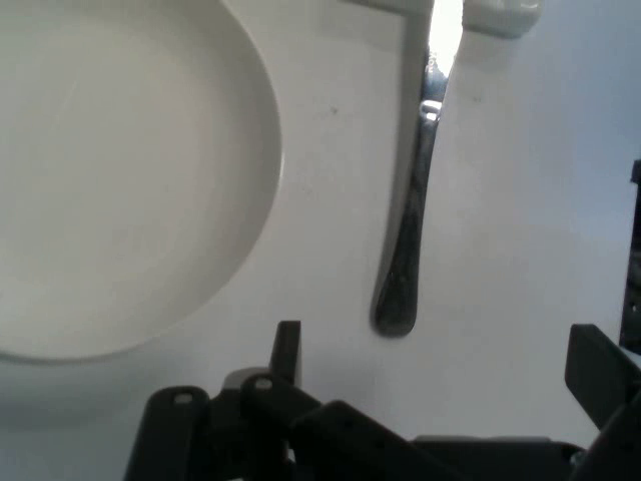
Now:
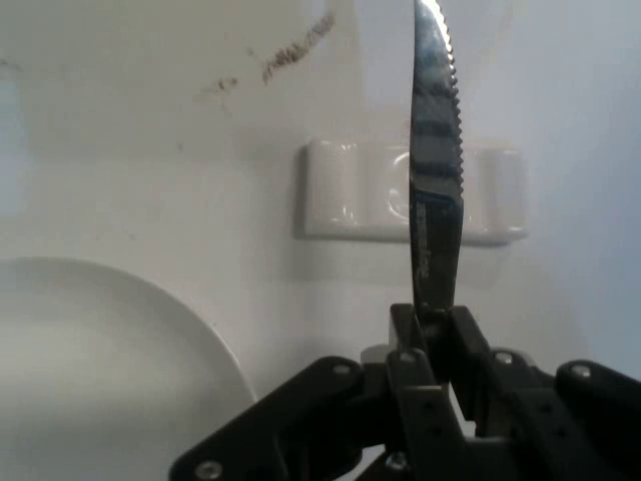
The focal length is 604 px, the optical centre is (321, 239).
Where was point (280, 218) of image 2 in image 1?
out of view
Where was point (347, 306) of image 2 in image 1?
[362, 65]
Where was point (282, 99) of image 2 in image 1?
out of view
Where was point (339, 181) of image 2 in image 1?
out of view
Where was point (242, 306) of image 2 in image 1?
[268, 46]
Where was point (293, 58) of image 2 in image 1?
out of view
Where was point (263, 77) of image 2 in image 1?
out of view
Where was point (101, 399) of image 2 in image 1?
[133, 96]
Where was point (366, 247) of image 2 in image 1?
[386, 17]
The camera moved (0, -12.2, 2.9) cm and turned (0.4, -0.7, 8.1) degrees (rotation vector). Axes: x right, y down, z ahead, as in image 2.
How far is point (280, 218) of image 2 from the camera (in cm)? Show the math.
Same point in image 1: out of view, so can't triangulate
Depth by eye ~ 28.7 cm
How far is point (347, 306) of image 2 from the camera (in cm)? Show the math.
Same point in image 1: (362, 65)
Lens distortion: small
Without the rotation = (362, 65) rotated by (-0.4, 0.7, -8.1) degrees = (345, 65)
Parallax in y = 65 - 306 = -241 px
Pixels from centre = 65 - 239 = -174 px
Depth = (focal length * move down - pixels from centre * move ahead) / parallax = (604 * (-12.2) - (-174) * 2.9) / (-241) = (-7368.8 - (-504.6)) / (-241) = -6864.2 / (-241) = 28.5 cm
